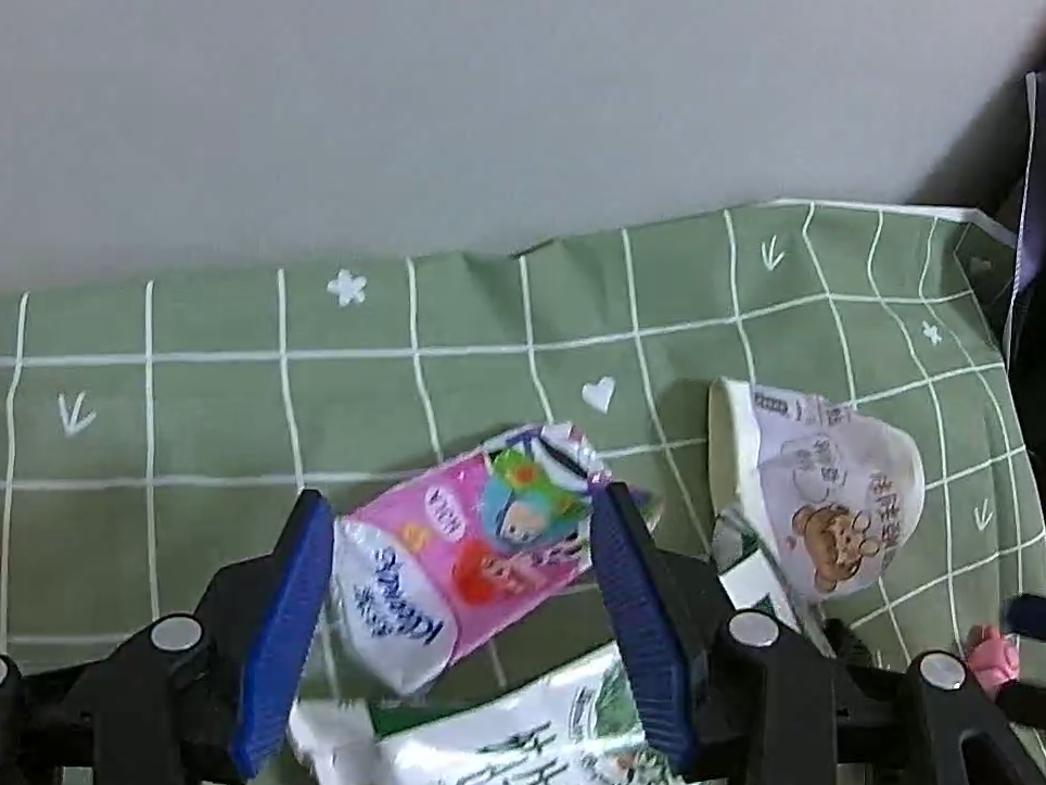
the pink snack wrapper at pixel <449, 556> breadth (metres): 0.055
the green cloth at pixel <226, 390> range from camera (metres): 0.223
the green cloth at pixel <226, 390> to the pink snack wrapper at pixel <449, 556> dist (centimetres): 9.6
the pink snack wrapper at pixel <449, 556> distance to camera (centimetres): 20.4
